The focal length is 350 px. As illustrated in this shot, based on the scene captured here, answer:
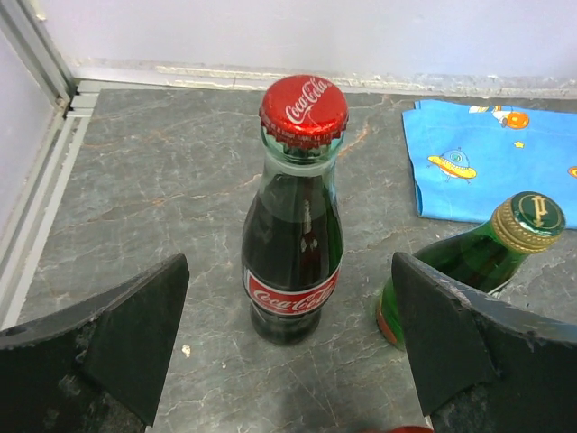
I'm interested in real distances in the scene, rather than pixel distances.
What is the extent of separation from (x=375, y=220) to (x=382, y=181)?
53 mm

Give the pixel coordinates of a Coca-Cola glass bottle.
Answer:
(297,234)

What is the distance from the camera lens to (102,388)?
0.083 m

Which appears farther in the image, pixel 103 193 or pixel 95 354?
pixel 103 193

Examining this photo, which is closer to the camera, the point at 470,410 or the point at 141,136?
the point at 470,410

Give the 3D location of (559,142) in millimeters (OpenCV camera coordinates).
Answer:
(328, -91, 429)

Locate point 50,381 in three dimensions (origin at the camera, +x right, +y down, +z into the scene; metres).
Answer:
(-0.046, 0.031, 0.066)

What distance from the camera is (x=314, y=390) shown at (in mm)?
285

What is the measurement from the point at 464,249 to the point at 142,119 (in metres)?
0.388

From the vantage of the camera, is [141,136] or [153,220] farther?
[141,136]

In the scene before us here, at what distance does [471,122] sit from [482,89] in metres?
0.069

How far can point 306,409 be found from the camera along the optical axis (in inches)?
10.93

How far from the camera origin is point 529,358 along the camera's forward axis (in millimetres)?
62

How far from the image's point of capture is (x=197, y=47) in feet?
1.438

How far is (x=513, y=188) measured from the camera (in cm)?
39.0

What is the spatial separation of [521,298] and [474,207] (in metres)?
0.099

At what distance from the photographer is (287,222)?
14.3 centimetres

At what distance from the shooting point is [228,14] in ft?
1.322
